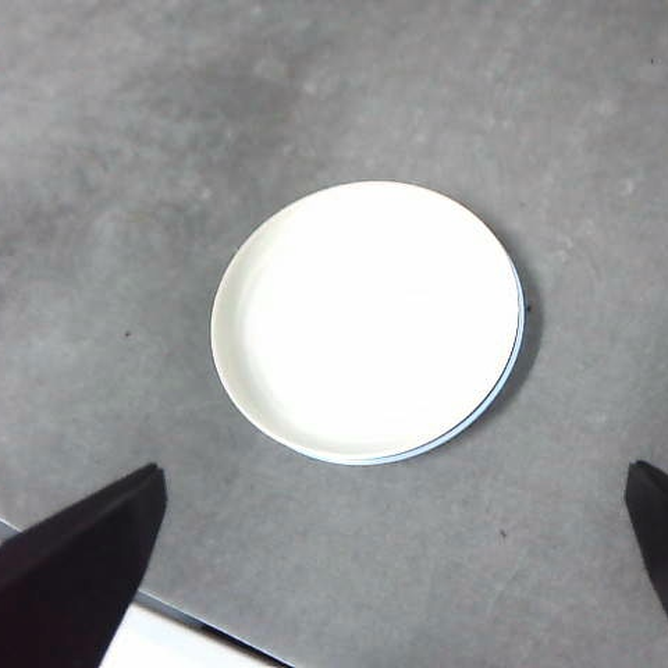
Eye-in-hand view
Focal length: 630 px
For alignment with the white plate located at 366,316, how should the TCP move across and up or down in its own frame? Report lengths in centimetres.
Left: 2.0 centimetres / down: 7.8 centimetres

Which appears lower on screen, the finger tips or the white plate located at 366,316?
The finger tips

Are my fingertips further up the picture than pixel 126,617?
Yes

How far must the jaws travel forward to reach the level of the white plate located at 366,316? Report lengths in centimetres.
~31.2 centimetres

